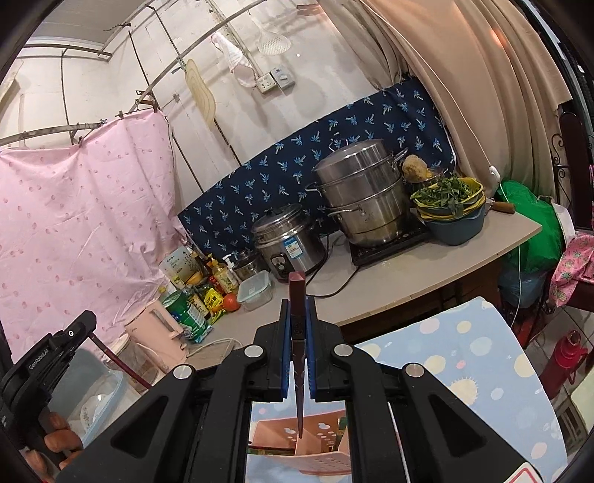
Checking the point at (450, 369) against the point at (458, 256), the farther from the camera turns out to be the point at (458, 256).
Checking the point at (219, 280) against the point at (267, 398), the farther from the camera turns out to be the point at (219, 280).
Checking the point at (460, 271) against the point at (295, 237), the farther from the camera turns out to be the point at (295, 237).
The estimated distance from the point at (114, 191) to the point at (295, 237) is 89.4 cm.
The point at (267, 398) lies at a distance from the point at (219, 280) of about 107.2 cm.
